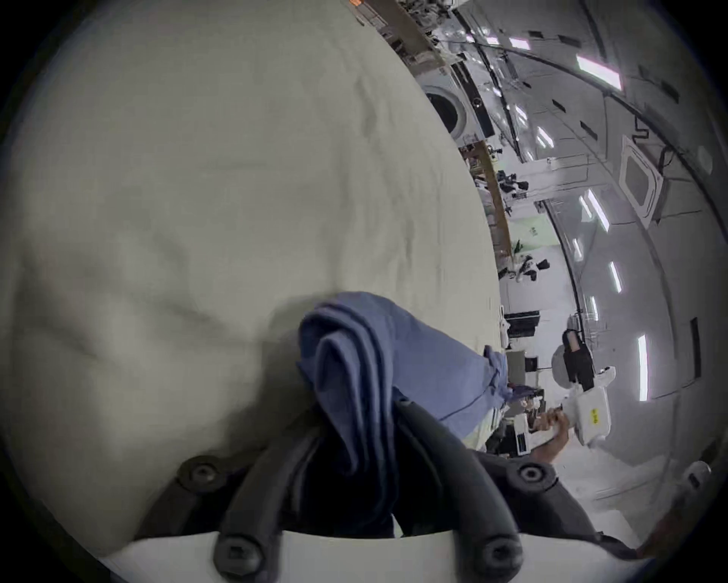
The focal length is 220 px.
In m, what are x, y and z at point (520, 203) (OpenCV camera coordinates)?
(5.016, -2.854, 5.393)

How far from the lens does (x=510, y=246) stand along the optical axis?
2051 millimetres

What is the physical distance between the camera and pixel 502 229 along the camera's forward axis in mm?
1849

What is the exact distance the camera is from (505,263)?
3.87m

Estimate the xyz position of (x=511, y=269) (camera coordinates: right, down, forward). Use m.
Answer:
(2.915, -0.442, 3.629)

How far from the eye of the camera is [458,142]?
1190mm

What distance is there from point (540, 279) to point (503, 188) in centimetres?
230.2

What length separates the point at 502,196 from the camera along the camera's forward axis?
141.30 inches

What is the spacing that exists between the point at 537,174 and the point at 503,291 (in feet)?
12.90

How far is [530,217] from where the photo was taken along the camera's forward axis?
4.34m

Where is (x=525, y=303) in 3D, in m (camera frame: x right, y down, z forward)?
(3.777, 0.259, 4.151)

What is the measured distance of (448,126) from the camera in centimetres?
111.2

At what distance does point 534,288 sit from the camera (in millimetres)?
4069

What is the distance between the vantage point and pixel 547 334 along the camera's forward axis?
19.976ft

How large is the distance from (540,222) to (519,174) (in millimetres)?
1901
